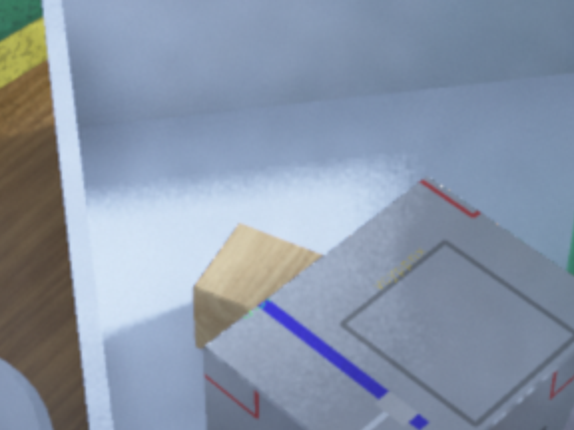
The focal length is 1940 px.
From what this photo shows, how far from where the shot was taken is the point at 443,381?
0.577 m

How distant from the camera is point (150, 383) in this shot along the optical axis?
0.653 m

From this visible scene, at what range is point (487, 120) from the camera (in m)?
0.738

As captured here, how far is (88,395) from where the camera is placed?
22.05 inches

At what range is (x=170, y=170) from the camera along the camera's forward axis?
0.720 m

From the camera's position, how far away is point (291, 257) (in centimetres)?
64.8

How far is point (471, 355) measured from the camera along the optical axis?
0.584 metres
